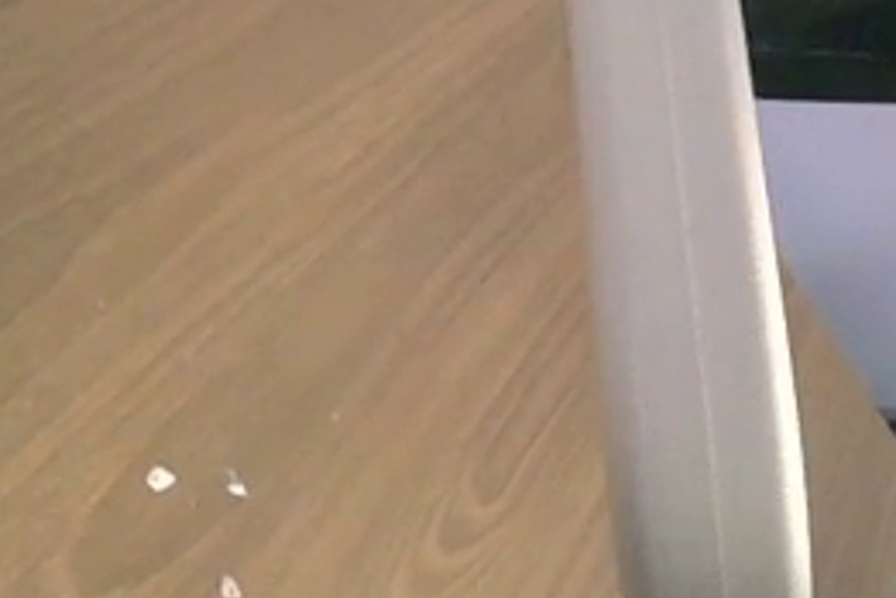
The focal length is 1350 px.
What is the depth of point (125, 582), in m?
0.30
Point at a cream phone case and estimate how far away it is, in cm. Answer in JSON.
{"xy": [684, 266], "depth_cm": 8.3}
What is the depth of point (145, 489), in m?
0.32
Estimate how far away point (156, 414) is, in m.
0.33
